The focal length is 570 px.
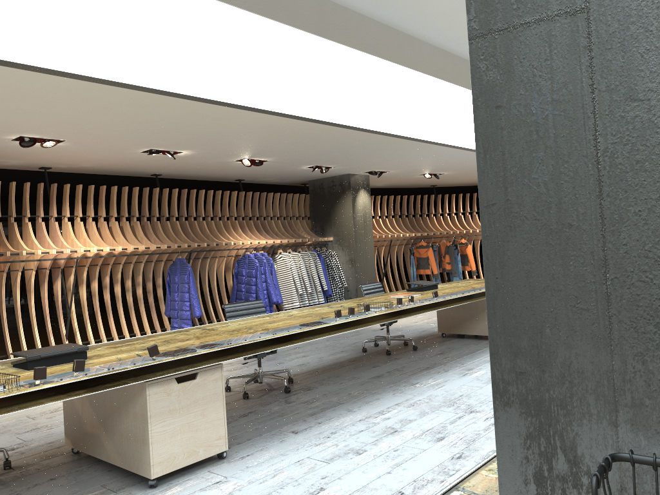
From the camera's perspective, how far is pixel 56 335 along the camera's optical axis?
11108 millimetres

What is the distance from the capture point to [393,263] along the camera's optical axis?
45.5 ft

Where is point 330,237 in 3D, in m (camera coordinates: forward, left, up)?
(11.56, -0.01, 0.00)

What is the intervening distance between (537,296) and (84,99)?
193 inches

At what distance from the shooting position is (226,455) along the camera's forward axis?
381cm

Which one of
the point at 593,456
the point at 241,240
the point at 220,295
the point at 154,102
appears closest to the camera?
the point at 593,456

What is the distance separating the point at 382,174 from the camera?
11763 mm

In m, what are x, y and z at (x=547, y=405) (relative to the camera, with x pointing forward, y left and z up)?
(0.95, -0.36, -0.28)

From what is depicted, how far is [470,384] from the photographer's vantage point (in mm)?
5307

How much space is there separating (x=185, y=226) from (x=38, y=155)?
2.89 m

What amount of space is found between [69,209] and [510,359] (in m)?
15.5

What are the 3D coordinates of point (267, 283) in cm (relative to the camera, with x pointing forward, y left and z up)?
(979, 107, -79)

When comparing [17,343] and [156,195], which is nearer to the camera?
[156,195]

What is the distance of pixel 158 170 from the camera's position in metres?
9.26

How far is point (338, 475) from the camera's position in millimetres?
3380

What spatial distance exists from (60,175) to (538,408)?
34.1 ft

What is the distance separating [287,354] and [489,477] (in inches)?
242

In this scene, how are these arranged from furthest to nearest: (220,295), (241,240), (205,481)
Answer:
(220,295) > (241,240) > (205,481)

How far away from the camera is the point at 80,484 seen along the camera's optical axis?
11.5ft

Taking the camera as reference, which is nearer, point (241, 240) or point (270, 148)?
point (270, 148)

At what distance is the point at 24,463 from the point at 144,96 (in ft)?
9.95

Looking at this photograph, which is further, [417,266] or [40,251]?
[417,266]

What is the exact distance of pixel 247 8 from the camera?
2.80m
